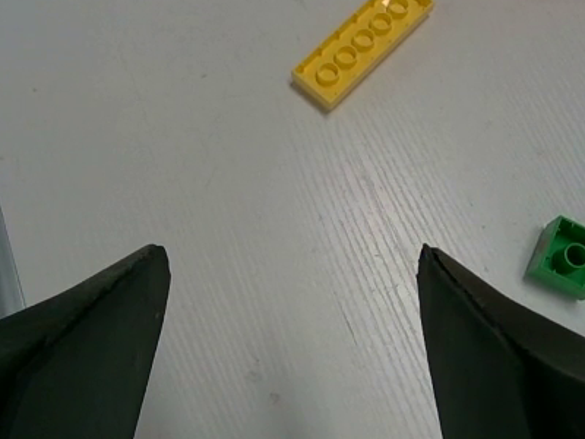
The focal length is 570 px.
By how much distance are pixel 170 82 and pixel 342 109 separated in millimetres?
106

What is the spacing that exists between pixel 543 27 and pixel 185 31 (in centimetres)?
22.6

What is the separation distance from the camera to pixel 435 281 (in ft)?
0.430

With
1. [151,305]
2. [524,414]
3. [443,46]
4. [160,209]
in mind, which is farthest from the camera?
[443,46]

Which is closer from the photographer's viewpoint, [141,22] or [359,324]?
[359,324]

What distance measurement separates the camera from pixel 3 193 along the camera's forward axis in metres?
0.332

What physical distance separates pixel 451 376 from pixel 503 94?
263 millimetres

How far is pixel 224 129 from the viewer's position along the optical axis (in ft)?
1.109

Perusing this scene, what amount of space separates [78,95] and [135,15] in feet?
0.210

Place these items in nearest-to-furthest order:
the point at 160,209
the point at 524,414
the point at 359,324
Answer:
the point at 524,414 < the point at 359,324 < the point at 160,209

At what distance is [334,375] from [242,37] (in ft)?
0.685

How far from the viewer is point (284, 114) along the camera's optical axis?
339 mm

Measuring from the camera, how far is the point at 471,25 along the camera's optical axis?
35.2 centimetres

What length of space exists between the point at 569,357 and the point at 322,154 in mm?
260

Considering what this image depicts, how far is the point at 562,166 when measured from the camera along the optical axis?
324mm

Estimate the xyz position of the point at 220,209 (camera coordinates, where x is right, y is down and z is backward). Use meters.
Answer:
(-0.040, -0.006, -0.324)

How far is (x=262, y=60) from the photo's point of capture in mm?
350

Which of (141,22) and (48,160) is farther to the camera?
(141,22)

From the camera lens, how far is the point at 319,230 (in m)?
0.319

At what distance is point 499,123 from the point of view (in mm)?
333

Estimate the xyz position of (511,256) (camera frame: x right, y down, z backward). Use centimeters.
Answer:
(12.0, 2.0, -31.0)

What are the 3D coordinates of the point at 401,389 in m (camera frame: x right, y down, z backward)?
(0.056, 0.087, -0.294)

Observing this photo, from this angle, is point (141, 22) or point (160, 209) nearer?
point (160, 209)
